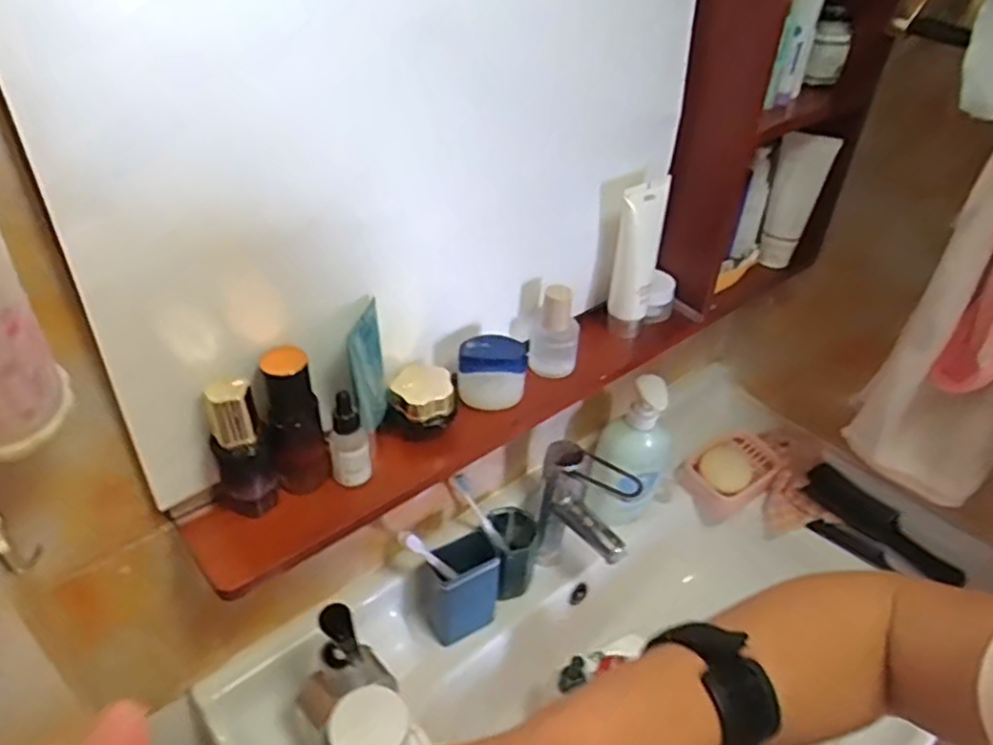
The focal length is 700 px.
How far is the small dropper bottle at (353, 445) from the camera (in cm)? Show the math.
Endpoints: (342, 390), (355, 488)
Actual size ≈ 7.6 cm
Size in the image = √((355 - 342)² + (488 - 390)²) = 99 px
Depth = focal length · actual size / size in the image = 700 · 7.6 / 99 = 53.7 cm
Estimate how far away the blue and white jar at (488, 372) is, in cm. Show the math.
Endpoints: (492, 334), (492, 411)
Actual size ≈ 6.9 cm
Size in the image = 411 - 334 = 77 px
Depth = focal length · actual size / size in the image = 700 · 6.9 / 77 = 62.7 cm
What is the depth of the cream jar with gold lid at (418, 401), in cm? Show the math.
Endpoints: (418, 363), (418, 439)
Actual size ≈ 6.6 cm
Size in the image = 439 - 363 = 76 px
Depth = focal length · actual size / size in the image = 700 · 6.6 / 76 = 60.8 cm
